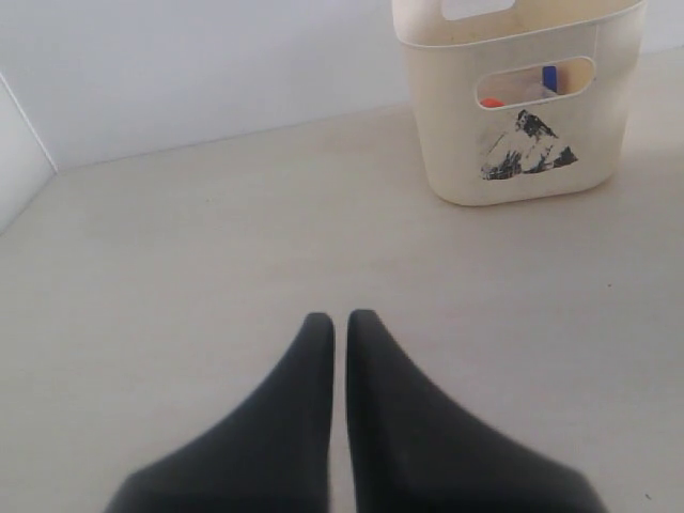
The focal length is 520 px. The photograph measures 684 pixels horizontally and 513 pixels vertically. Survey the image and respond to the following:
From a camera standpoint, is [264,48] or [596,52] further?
[264,48]

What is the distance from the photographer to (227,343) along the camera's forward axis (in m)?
0.389

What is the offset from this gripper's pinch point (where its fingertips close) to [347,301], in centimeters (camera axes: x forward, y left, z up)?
(27.7, -0.4, -2.0)

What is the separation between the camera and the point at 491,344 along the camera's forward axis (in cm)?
33.7

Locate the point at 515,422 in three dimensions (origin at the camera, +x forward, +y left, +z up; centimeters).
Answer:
(29.0, -9.6, -10.4)

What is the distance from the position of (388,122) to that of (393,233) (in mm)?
226

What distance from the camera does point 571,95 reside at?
15.11 inches

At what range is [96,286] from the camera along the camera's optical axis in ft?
1.594

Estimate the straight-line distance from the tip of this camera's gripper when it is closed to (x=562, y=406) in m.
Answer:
0.219

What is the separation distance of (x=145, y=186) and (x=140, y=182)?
21 millimetres

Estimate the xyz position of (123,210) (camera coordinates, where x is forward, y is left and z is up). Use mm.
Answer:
(605, 248, 26)

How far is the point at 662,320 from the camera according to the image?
32.2 centimetres

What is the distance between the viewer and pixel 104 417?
35.9 centimetres

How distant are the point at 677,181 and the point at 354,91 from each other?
37.2 cm

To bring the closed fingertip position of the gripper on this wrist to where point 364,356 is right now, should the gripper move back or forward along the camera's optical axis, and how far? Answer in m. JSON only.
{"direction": "back", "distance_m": 0.026}

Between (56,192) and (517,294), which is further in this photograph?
(56,192)

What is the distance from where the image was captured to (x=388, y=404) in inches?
3.08

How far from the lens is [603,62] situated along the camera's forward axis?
364 mm

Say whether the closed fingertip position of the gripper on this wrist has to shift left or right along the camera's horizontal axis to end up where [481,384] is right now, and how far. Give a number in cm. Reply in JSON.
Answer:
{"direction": "right", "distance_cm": 8.2}

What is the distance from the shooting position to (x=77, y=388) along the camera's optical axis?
0.387 metres

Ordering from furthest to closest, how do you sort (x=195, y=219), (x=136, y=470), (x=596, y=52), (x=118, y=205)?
(x=118, y=205) > (x=195, y=219) > (x=596, y=52) > (x=136, y=470)

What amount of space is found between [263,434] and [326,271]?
0.363 m

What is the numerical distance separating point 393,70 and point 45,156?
1.604 feet

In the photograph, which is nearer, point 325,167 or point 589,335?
point 589,335

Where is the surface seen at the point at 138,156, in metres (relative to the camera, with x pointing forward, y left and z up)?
(0.729, 0.278, 0.105)

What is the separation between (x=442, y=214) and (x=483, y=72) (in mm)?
131

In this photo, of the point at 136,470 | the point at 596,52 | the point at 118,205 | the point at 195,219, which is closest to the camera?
the point at 136,470
